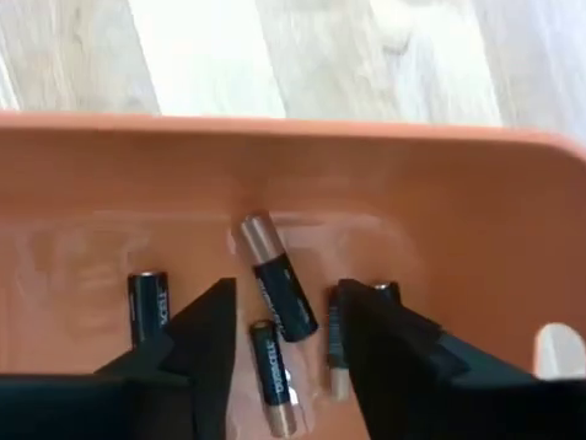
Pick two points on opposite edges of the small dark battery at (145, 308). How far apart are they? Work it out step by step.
True size: about 1.3 cm
Edges: (130, 309), (168, 307)
Apparent size = sqrt((168 - 130)^2 + (309 - 307)^2) = 38 px
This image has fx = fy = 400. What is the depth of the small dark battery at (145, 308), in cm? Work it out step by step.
Distance = focal length * true size / apparent size = 400 * 1.3 / 38 = 13.7 cm
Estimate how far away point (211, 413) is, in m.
0.069
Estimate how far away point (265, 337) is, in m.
0.146
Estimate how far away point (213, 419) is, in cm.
7.0
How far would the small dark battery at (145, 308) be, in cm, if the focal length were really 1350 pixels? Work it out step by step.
Distance = focal length * true size / apparent size = 1350 * 1.3 / 38 = 46.2 cm
